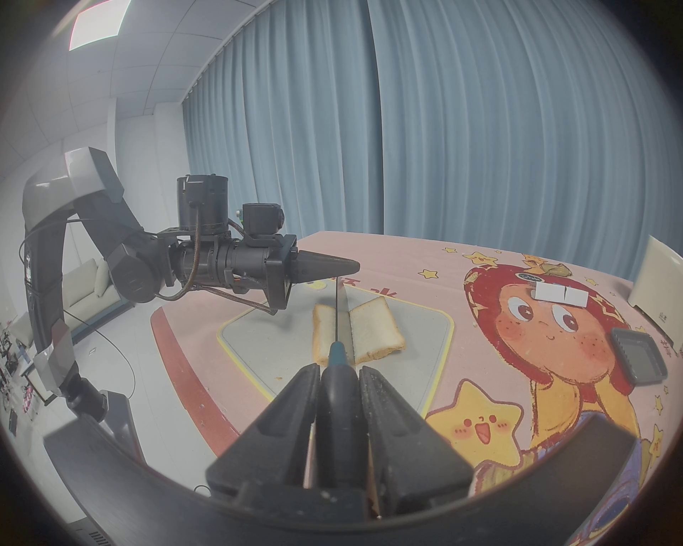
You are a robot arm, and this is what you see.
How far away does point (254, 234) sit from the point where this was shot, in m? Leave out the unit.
0.17

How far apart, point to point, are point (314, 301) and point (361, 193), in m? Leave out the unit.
0.95

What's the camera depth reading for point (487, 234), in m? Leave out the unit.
0.79

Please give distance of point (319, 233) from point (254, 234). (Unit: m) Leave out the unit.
0.51

